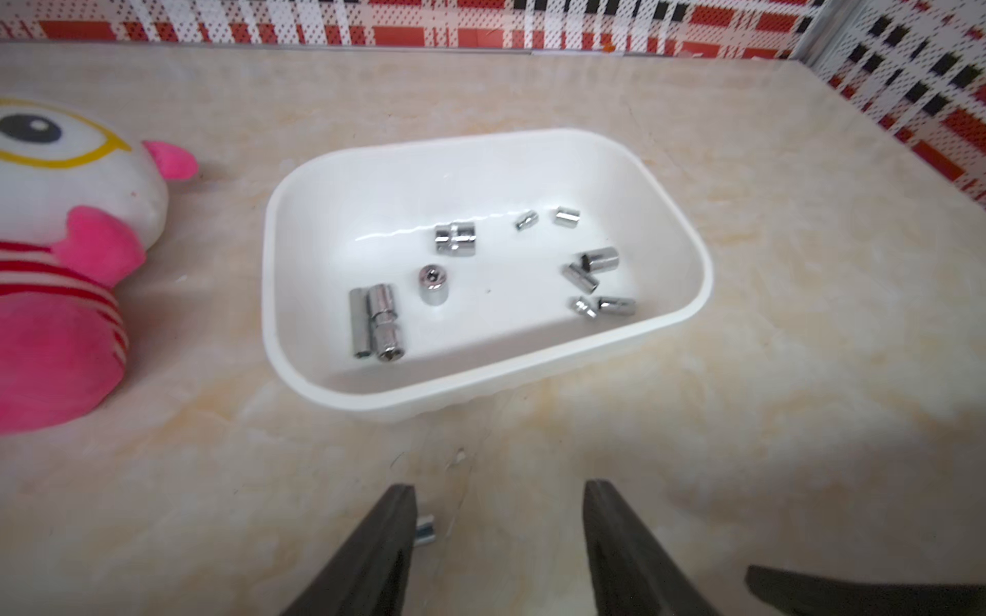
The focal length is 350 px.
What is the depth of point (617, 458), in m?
0.208
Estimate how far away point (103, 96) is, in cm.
32.9
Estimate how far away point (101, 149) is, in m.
0.194
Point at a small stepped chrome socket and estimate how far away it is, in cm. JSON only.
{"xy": [621, 306], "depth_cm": 25.4}
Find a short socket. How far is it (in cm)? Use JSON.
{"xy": [433, 276], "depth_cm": 23.7}
